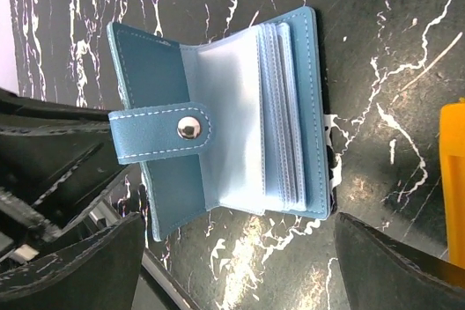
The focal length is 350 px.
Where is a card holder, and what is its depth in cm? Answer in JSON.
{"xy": [250, 156], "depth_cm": 18.7}
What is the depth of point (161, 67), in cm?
17.9
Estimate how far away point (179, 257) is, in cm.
30.2
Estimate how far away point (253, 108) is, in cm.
17.8
